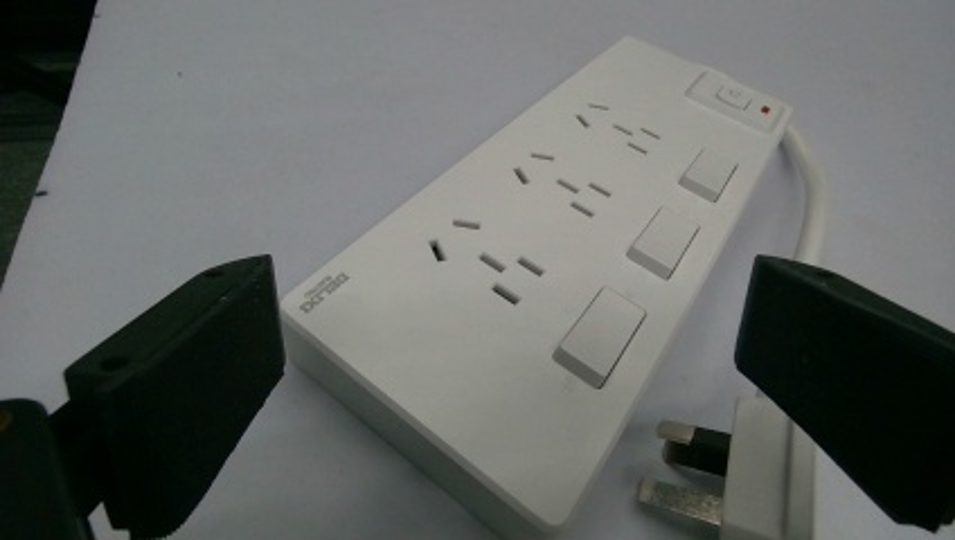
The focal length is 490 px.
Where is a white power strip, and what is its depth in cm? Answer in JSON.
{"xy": [489, 320], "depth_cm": 12.9}
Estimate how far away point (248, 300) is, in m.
0.078
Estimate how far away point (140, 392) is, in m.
0.057
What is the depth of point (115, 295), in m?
0.149
